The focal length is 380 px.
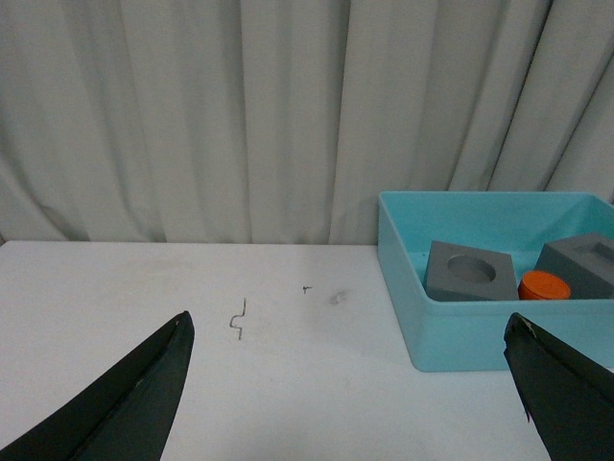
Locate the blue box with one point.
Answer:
(460, 336)

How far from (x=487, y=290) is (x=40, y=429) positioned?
39.2 centimetres

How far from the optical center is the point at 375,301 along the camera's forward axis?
49.7cm

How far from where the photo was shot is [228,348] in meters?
0.427

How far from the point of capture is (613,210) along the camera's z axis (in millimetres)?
515

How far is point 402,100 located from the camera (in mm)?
468

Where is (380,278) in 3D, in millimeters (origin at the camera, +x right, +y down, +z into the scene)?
(103, 59, 538)

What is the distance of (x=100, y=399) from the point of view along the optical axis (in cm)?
6.9

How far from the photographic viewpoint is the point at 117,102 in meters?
0.477

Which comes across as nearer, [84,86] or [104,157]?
[84,86]

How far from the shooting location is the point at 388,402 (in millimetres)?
370

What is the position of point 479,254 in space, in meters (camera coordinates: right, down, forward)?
(0.196, 0.020, 0.435)

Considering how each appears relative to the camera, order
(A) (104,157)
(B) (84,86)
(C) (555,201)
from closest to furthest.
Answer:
(B) (84,86) → (A) (104,157) → (C) (555,201)

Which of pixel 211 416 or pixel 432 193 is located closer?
pixel 211 416

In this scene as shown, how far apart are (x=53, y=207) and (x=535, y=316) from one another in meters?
0.651

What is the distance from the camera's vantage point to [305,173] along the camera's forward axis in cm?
53.1

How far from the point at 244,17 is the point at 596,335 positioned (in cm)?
48.5

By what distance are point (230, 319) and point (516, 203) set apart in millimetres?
433
